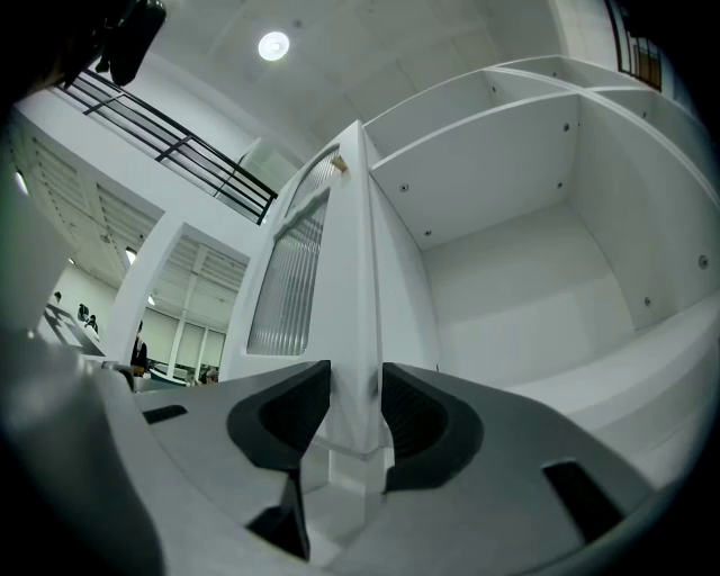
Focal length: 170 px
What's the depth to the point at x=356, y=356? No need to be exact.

about 0.11 m

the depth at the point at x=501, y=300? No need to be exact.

about 0.26 m

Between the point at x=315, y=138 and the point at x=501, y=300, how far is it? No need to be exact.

about 5.27 m

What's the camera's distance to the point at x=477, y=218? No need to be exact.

about 0.31 m

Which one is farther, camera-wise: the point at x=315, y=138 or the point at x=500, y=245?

the point at x=315, y=138

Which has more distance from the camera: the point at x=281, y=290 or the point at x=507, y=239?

the point at x=507, y=239

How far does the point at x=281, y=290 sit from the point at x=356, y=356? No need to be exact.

about 0.17 m

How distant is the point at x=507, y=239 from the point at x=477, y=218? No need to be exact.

about 0.08 m

